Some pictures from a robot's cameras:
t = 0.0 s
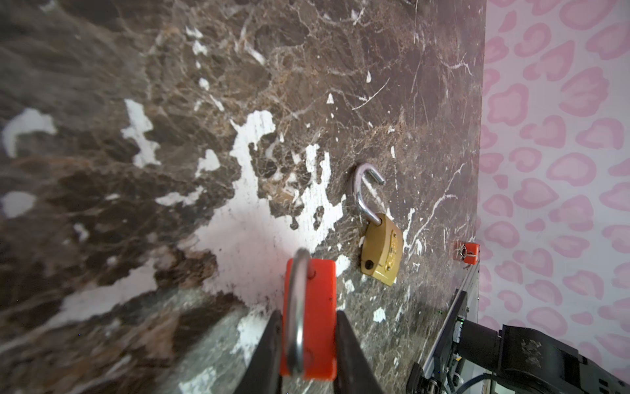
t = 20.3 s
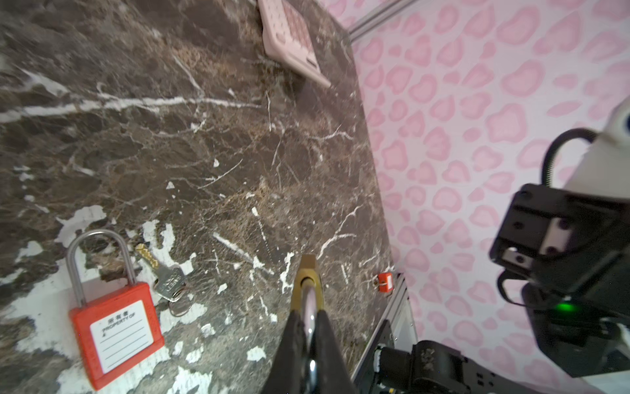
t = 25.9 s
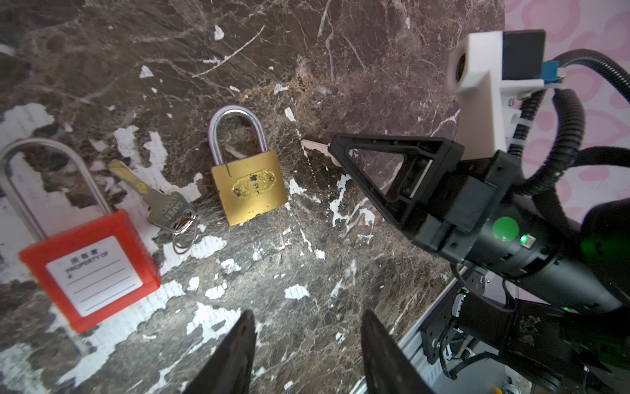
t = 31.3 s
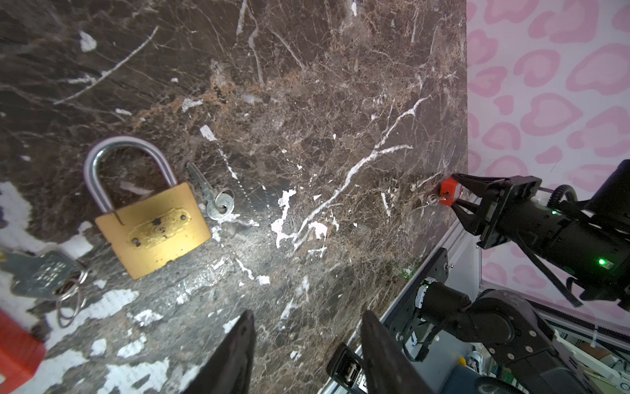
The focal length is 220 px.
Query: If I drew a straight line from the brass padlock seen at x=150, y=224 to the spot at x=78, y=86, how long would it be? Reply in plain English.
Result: The spot at x=78, y=86 lies at a distance from the brass padlock seen at x=150, y=224 of about 76 millimetres.
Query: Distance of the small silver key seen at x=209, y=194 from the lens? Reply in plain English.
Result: The small silver key seen at x=209, y=194 appears at a camera distance of 158 millimetres.
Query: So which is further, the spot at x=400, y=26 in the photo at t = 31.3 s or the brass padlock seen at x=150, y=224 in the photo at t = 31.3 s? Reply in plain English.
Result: Depth comparison of the spot at x=400, y=26 in the photo at t = 31.3 s and the brass padlock seen at x=150, y=224 in the photo at t = 31.3 s: the farther is the spot at x=400, y=26 in the photo at t = 31.3 s.
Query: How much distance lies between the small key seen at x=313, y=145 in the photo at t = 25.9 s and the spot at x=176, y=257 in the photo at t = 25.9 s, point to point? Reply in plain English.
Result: Going straight from the small key seen at x=313, y=145 in the photo at t = 25.9 s to the spot at x=176, y=257 in the photo at t = 25.9 s covers 132 millimetres.
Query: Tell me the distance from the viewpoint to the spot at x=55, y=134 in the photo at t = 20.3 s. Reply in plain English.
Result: The distance between the lens and the spot at x=55, y=134 in the photo at t = 20.3 s is 145 millimetres.
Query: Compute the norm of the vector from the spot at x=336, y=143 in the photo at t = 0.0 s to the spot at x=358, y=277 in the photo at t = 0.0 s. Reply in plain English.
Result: Straight-line distance, the spot at x=336, y=143 in the photo at t = 0.0 s to the spot at x=358, y=277 in the photo at t = 0.0 s: 103 millimetres.
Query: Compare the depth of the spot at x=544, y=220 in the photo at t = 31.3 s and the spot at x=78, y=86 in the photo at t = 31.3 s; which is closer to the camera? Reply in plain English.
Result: Comparing how far the spot at x=544, y=220 in the photo at t = 31.3 s and the spot at x=78, y=86 in the photo at t = 31.3 s are from the camera, the nearer is the spot at x=78, y=86 in the photo at t = 31.3 s.
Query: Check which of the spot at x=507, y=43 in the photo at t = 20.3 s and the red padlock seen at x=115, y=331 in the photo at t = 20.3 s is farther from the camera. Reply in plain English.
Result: Of the spot at x=507, y=43 in the photo at t = 20.3 s and the red padlock seen at x=115, y=331 in the photo at t = 20.3 s, the more remote from the camera is the spot at x=507, y=43 in the photo at t = 20.3 s.
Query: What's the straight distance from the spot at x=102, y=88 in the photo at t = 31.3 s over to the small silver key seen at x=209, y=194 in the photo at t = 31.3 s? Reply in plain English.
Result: Measured point to point, the spot at x=102, y=88 in the photo at t = 31.3 s and the small silver key seen at x=209, y=194 in the photo at t = 31.3 s are 78 millimetres apart.
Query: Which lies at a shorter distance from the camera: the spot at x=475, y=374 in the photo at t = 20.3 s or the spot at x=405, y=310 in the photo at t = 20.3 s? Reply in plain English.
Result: The spot at x=475, y=374 in the photo at t = 20.3 s and the spot at x=405, y=310 in the photo at t = 20.3 s differ in depth, and the closer of them is the spot at x=475, y=374 in the photo at t = 20.3 s.
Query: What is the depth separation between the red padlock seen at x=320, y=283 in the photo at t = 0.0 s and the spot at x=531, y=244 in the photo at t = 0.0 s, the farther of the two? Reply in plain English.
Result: Seen from the camera, the spot at x=531, y=244 in the photo at t = 0.0 s lies further off than the red padlock seen at x=320, y=283 in the photo at t = 0.0 s by about 477 millimetres.
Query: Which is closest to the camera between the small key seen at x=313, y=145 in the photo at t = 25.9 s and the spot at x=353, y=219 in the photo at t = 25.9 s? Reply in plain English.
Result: Between the small key seen at x=313, y=145 in the photo at t = 25.9 s and the spot at x=353, y=219 in the photo at t = 25.9 s, the lens is nearest to the small key seen at x=313, y=145 in the photo at t = 25.9 s.
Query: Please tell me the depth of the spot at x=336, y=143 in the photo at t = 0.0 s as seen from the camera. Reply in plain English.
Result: Seen from the camera, the spot at x=336, y=143 in the photo at t = 0.0 s lies at a depth of 149 millimetres.
